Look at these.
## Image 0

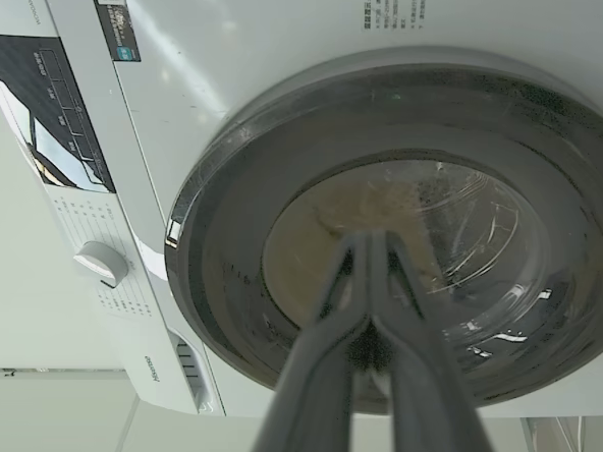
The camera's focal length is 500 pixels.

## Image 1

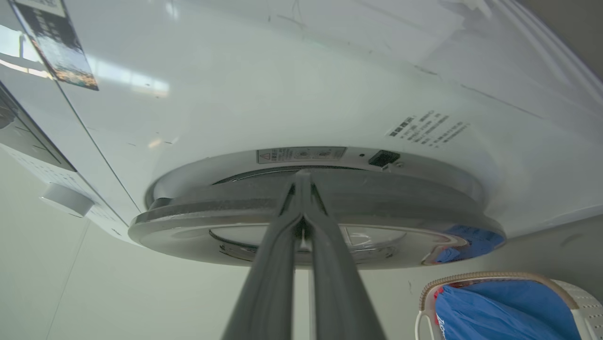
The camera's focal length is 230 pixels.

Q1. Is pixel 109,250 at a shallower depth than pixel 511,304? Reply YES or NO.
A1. NO

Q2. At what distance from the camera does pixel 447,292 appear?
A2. 0.470 metres

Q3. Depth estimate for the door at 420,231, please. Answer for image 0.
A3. 0.532 metres

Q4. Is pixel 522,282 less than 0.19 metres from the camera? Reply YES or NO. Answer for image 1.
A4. NO

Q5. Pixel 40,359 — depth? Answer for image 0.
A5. 1.475 metres

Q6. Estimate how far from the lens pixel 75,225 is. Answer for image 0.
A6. 0.559 metres

